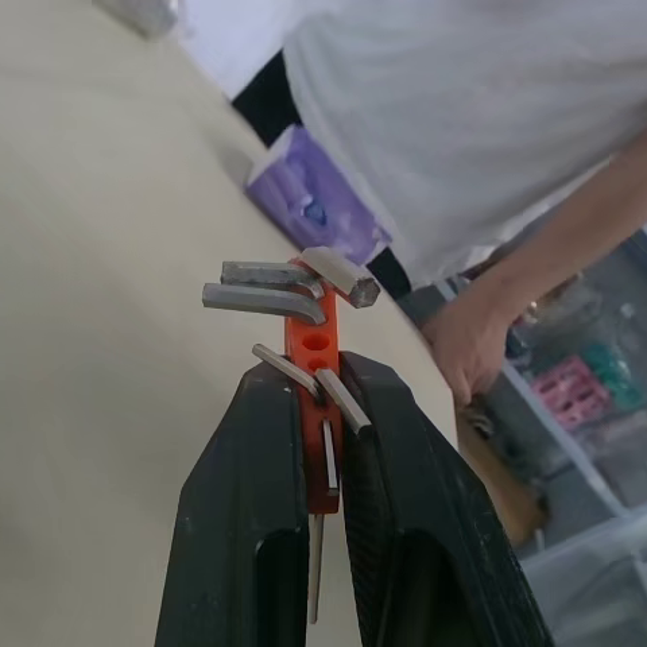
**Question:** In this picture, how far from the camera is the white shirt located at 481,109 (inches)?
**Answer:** About 25.2 inches.

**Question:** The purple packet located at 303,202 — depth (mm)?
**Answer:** About 500 millimetres.

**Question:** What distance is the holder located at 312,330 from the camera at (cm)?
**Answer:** About 9.4 centimetres.

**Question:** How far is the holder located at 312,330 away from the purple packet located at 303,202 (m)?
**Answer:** About 0.424 metres.

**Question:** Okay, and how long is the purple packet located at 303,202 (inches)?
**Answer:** About 5.9 inches.

